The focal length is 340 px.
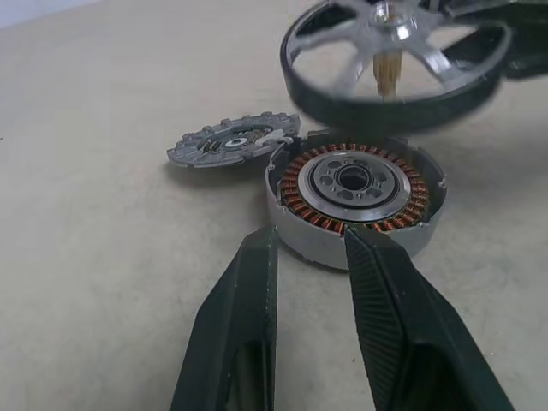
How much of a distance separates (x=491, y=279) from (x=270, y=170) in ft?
0.38

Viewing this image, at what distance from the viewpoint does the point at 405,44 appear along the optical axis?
0.400 ft

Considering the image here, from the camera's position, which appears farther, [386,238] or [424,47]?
[424,47]

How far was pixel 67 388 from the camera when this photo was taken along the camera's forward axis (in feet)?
0.41

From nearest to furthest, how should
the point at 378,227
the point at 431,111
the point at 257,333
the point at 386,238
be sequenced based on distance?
the point at 257,333, the point at 386,238, the point at 431,111, the point at 378,227

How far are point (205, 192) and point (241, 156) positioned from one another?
0.104 feet

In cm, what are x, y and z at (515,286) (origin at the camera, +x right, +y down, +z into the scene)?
(10.7, 3.6, 14.8)

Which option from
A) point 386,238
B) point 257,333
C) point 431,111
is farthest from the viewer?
point 431,111

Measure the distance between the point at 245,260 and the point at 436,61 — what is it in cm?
9.8

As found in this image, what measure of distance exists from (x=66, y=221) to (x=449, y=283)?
20.4cm

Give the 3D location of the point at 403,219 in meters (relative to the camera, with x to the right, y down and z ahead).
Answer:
(0.059, 0.006, 0.154)

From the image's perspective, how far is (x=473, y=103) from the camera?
0.11m

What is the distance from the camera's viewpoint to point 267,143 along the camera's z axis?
0.20 m

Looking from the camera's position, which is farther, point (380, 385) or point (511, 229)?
point (511, 229)

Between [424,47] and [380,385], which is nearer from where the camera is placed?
[380,385]

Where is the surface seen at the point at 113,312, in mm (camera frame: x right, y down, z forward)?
(-72, 48, 149)

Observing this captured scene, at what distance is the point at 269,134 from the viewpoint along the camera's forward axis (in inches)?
8.22

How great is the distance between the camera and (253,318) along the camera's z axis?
62mm

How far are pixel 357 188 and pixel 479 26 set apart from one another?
0.275ft

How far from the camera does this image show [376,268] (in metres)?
0.07

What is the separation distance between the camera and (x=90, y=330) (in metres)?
0.14

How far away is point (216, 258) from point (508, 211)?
6.15 inches

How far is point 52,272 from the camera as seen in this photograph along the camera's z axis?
0.17m
